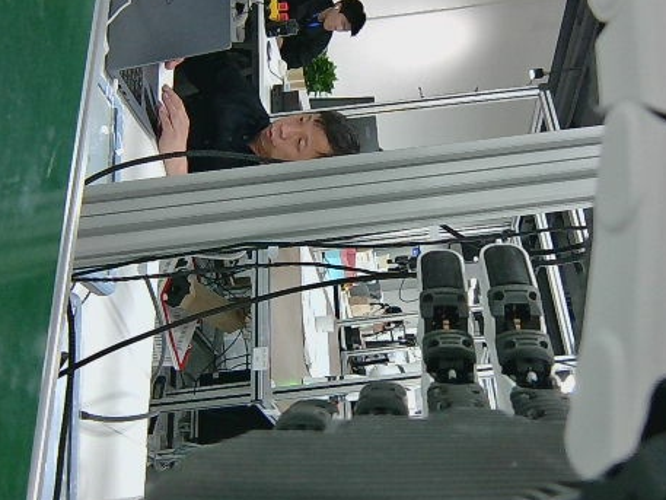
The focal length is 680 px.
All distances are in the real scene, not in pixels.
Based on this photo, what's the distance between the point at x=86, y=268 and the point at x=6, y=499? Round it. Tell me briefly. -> Around 29 cm.
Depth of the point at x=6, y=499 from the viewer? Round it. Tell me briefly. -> 30 cm.
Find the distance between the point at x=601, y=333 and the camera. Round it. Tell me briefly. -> It's about 8 cm away.
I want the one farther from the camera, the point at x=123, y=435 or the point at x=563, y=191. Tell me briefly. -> Farther: the point at x=123, y=435
